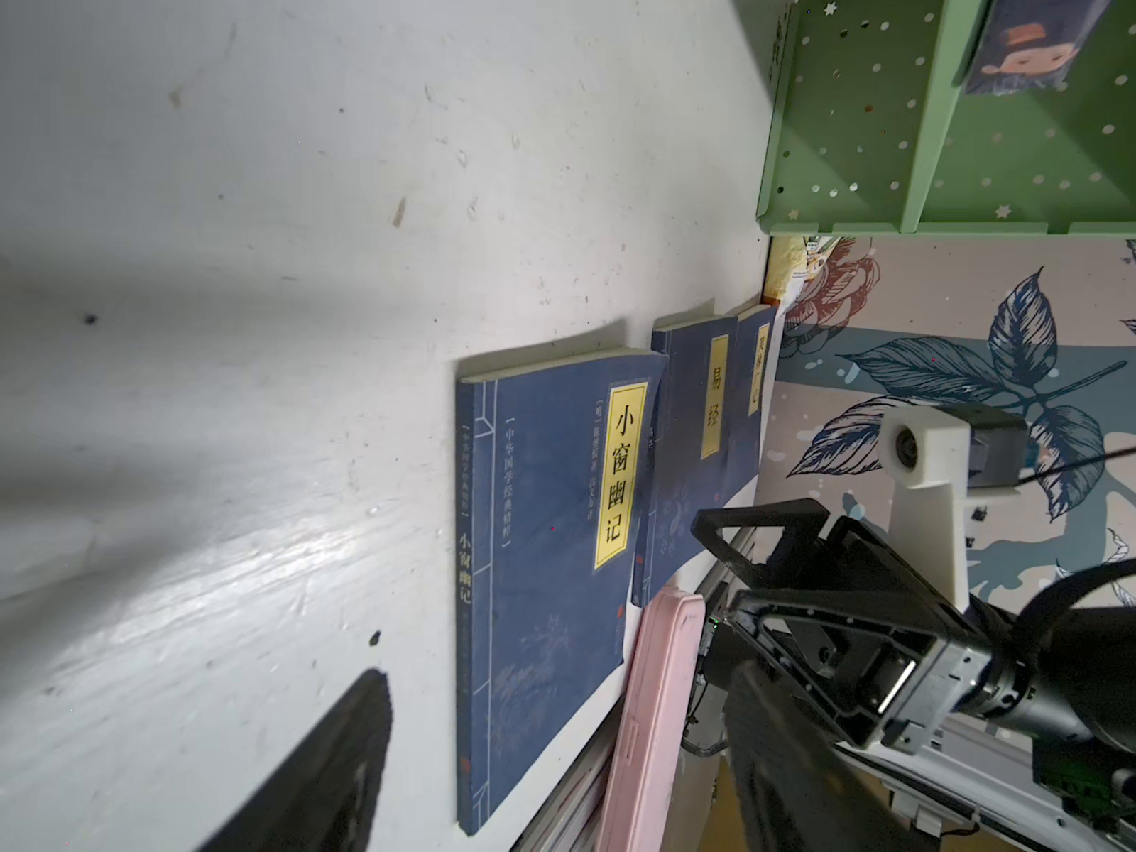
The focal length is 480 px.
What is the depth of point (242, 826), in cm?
6.0
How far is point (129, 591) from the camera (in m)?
0.094
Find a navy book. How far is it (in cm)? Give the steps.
Position in the image: (690, 400)
Edge pixels: (678, 569), (698, 319)
Apparent size = √((698 − 678)² + (569 − 319)²) = 251 px
Actual size ≈ 18.4 cm
Depth = focal length × actual size ÷ apparent size = 480 × 18.4 ÷ 251 = 35.2 cm
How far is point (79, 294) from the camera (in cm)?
8.1
